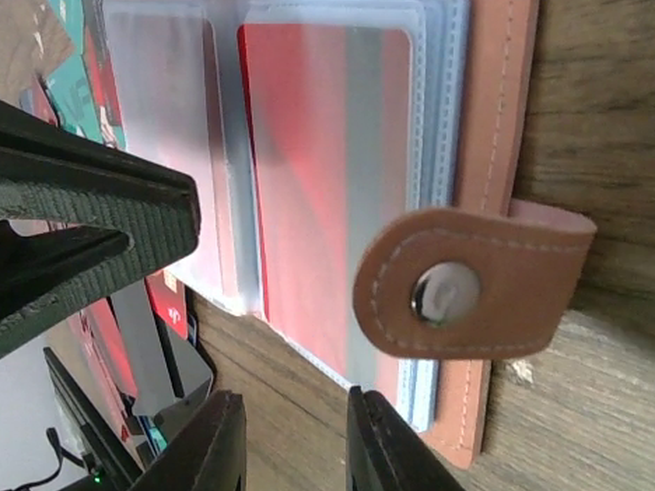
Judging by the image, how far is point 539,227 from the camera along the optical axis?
0.244ft

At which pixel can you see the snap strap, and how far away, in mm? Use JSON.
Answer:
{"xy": [472, 295], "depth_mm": 73}

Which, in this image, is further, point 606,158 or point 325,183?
point 325,183

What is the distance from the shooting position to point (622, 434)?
3.89 inches

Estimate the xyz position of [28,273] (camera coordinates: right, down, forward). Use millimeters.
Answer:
(-76, 7, 134)

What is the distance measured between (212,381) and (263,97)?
15.2 cm

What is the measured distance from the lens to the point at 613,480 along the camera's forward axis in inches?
4.05

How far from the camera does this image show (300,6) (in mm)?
115

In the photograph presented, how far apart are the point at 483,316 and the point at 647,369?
36 mm

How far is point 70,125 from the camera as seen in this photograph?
1.028 feet

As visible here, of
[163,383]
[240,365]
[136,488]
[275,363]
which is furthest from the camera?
[163,383]

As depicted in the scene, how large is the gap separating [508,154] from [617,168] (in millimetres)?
17

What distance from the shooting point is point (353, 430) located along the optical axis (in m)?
0.087

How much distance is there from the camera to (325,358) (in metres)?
0.146

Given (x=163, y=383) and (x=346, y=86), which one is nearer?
(x=346, y=86)

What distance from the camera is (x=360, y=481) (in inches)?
3.29

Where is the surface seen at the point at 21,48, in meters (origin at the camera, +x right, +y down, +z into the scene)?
(-0.215, -0.139, 0.362)

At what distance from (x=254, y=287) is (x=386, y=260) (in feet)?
0.330
